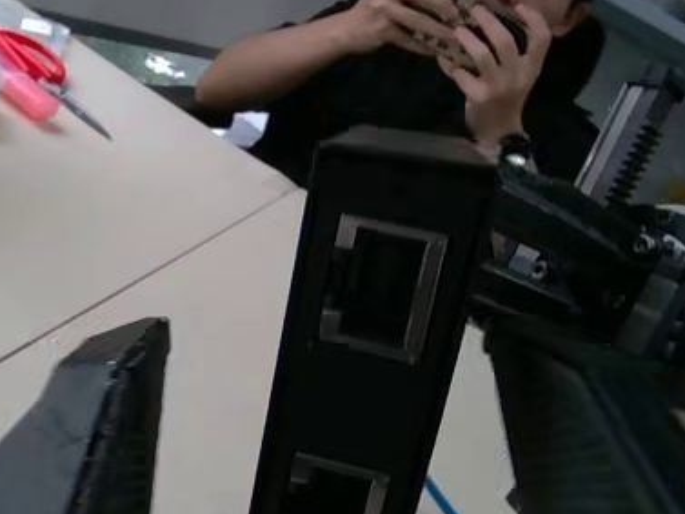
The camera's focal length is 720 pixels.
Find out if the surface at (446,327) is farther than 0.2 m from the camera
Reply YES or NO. NO
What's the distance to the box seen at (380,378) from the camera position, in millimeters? About 93 mm from the camera.
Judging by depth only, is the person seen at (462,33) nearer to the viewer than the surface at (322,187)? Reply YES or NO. NO
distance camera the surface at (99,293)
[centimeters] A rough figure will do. Close to 37 cm.
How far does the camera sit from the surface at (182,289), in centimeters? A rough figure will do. The depth is 42 cm.
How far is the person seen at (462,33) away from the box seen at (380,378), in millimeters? My estimate is 695 mm.
